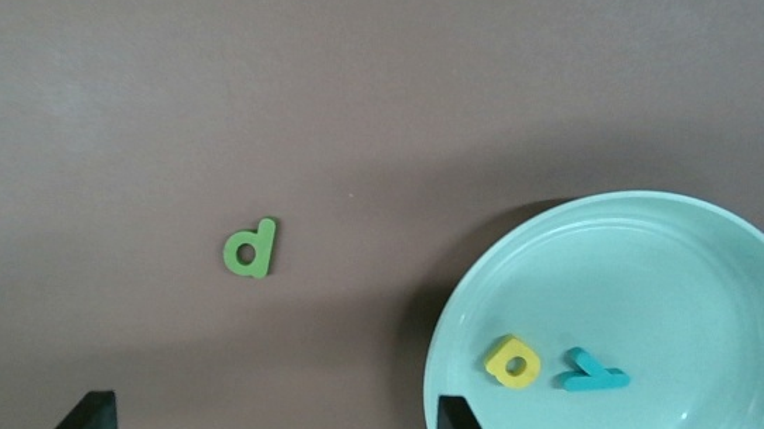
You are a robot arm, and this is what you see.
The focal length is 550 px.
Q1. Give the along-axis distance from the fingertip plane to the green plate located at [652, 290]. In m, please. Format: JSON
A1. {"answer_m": 0.121}

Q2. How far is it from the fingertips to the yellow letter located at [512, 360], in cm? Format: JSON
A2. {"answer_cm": 17.5}

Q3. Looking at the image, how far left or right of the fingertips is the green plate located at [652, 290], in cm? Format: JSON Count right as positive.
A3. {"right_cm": 18.9}

